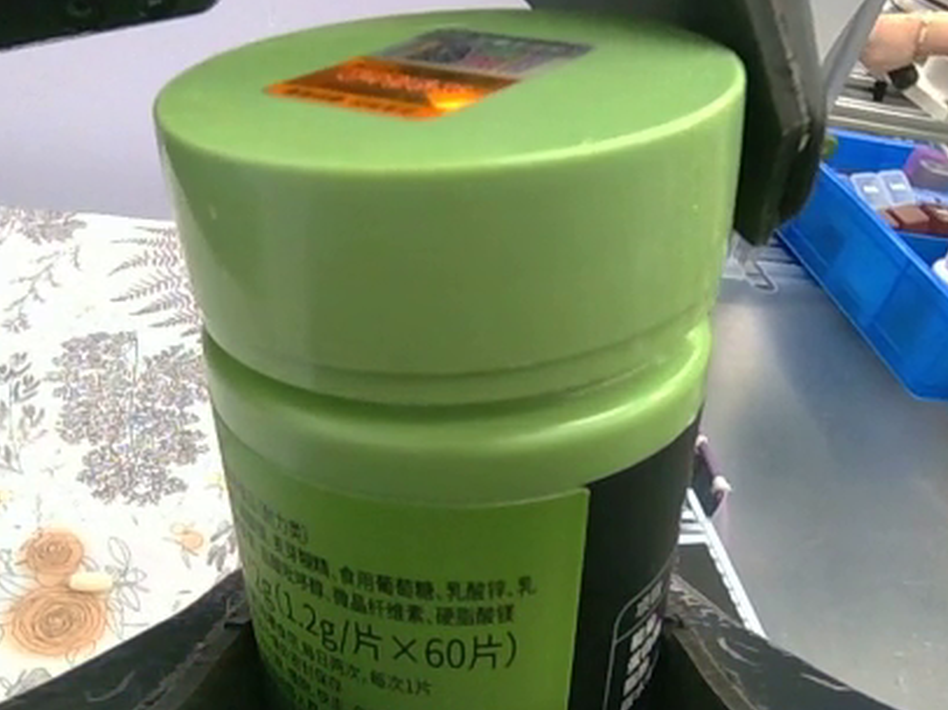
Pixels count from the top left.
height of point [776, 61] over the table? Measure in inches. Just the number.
14.1

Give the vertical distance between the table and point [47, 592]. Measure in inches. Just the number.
0.0

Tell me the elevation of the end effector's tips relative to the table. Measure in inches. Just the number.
10.6

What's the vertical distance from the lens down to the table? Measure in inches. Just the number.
15.0

